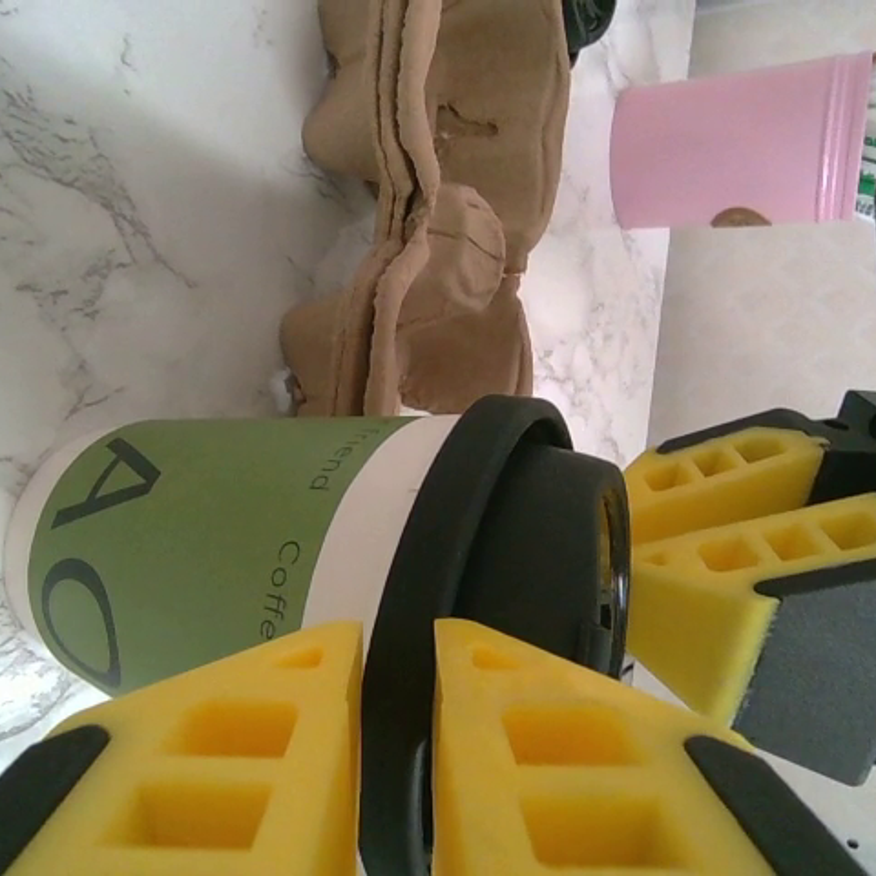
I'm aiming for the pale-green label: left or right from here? left
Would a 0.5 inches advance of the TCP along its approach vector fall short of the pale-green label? yes
